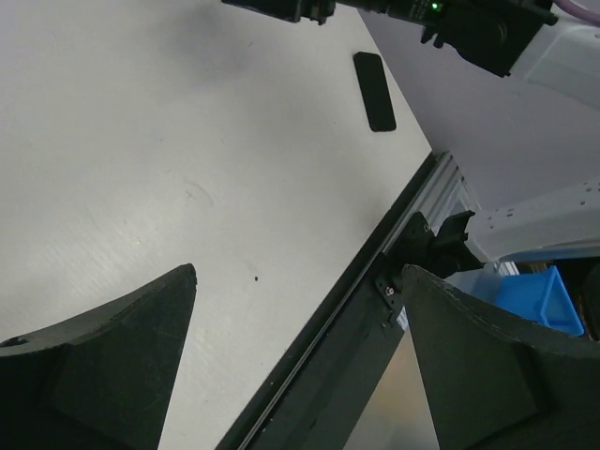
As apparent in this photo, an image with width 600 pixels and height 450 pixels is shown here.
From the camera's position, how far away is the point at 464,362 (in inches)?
3.62

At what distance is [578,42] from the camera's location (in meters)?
0.30

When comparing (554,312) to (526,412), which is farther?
(554,312)

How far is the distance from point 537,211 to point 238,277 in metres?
0.38

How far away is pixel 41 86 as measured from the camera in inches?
13.69

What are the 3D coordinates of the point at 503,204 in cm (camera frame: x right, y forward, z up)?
(45.7, 82.6, 5.9)

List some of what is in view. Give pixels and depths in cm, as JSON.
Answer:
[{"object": "phone", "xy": [375, 91], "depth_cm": 67.1}]

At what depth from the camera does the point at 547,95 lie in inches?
25.34

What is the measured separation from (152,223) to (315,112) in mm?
310

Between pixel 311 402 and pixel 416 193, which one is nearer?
pixel 311 402

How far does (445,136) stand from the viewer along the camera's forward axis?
0.80 metres

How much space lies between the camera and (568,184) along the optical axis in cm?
71.8

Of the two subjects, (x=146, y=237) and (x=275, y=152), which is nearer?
(x=146, y=237)

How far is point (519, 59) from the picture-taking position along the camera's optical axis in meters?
0.33

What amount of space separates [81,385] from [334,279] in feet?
1.61

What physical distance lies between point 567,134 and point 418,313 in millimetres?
727

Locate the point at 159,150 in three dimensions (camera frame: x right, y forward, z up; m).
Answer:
(-0.160, 0.412, 0.091)

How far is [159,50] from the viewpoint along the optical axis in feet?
1.40
